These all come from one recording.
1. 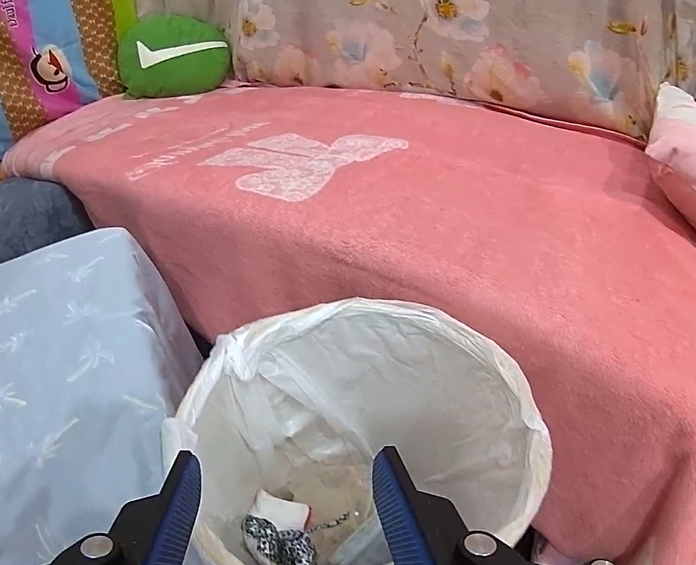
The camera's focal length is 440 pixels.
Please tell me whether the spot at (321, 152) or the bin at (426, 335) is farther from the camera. The spot at (321, 152)
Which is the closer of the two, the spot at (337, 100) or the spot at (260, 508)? The spot at (260, 508)
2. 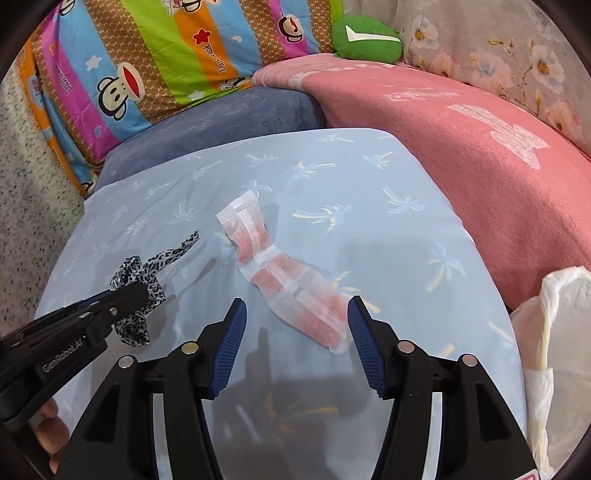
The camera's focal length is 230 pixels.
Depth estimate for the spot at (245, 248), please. About 19 cm
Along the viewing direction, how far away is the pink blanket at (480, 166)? About 25 cm
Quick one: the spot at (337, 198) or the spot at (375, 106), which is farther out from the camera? The spot at (375, 106)
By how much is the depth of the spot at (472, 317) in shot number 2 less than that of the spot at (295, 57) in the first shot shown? 98 cm
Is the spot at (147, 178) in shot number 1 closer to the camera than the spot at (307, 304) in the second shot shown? No
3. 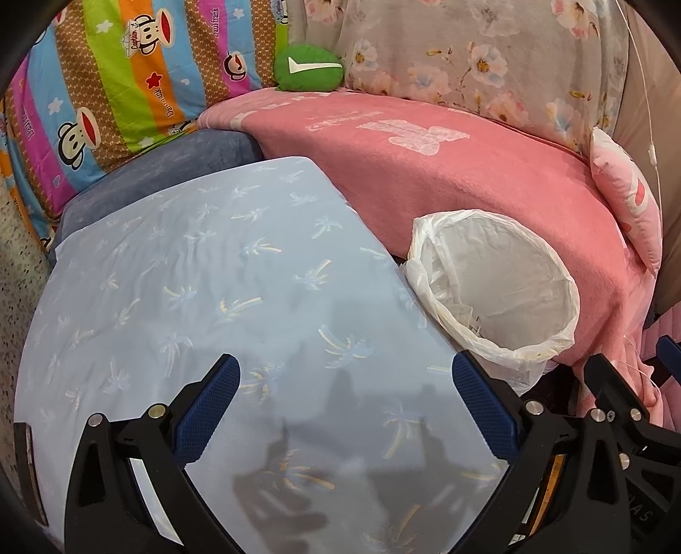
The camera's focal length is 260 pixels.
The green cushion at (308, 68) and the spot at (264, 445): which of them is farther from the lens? The green cushion at (308, 68)
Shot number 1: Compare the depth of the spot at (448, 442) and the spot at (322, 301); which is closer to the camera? The spot at (448, 442)
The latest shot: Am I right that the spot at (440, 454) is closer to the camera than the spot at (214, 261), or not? Yes
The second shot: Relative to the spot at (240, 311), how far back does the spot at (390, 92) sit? About 25 cm
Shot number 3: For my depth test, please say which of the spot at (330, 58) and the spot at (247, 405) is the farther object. The spot at (330, 58)
